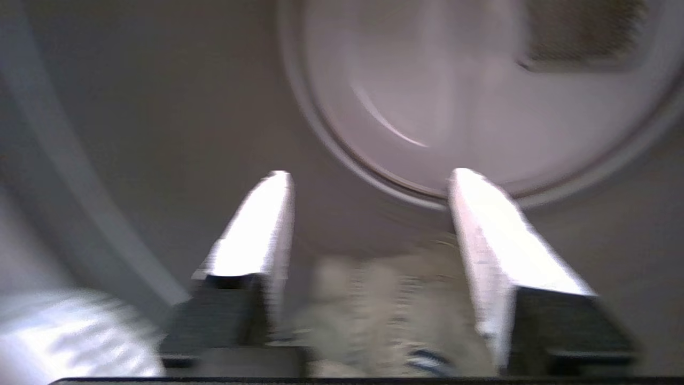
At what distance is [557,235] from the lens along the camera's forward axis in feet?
1.976

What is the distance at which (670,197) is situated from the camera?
471mm

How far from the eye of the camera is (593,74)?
50.8 centimetres

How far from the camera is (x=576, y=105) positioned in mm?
501

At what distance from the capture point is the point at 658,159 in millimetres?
483

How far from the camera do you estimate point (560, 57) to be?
1.708ft
